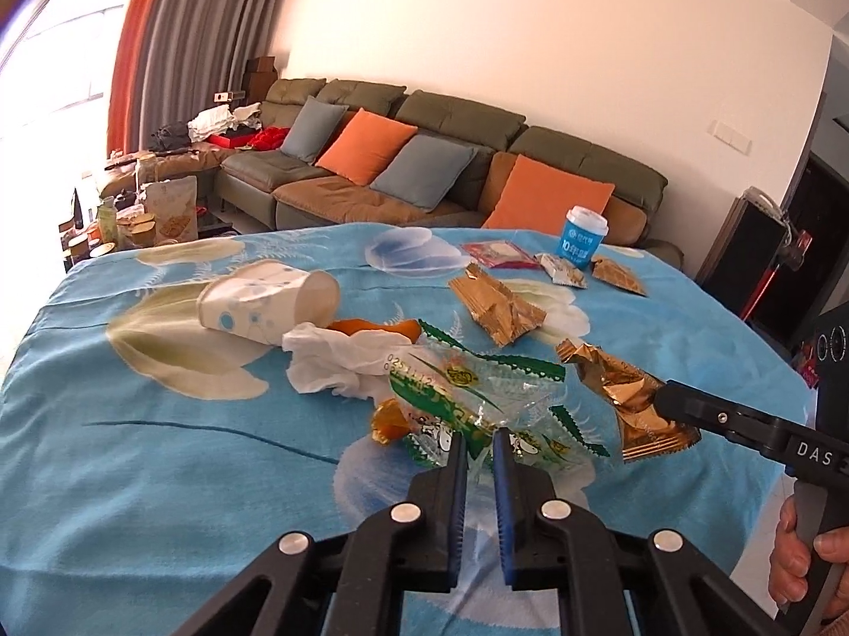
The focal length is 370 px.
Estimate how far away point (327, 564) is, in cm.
6.1
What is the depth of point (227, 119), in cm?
180.3
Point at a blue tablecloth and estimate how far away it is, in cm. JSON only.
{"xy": [177, 469], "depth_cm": 12.7}
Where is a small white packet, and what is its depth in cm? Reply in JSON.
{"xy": [562, 270], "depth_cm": 41.9}
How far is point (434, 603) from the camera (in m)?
0.126
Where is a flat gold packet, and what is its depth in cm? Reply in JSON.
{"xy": [618, 276], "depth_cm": 47.1}
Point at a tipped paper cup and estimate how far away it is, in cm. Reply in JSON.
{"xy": [266, 306], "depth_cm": 18.4}
